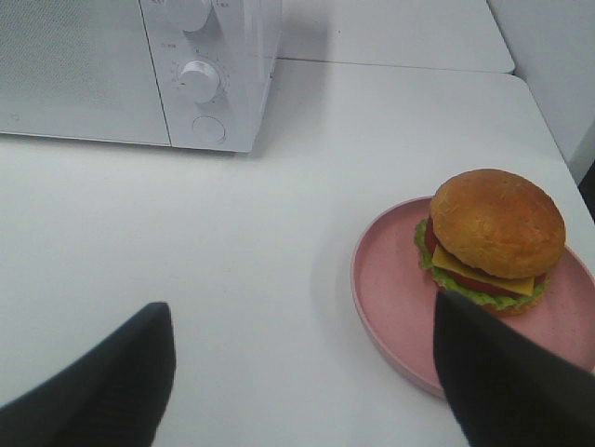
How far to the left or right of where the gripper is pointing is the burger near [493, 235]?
14.8 centimetres right
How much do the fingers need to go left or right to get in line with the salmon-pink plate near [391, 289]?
8.5 centimetres right
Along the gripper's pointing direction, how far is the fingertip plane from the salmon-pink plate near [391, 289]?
26.7 centimetres
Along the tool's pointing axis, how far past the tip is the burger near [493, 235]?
22.6 centimetres
